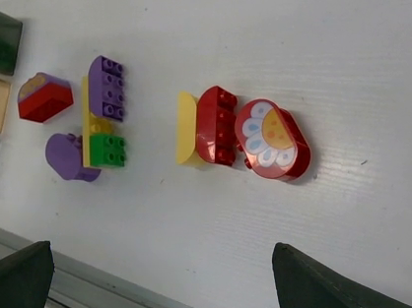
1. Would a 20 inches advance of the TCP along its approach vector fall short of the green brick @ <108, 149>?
No
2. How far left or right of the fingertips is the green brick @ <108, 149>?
Left 0.063 meters
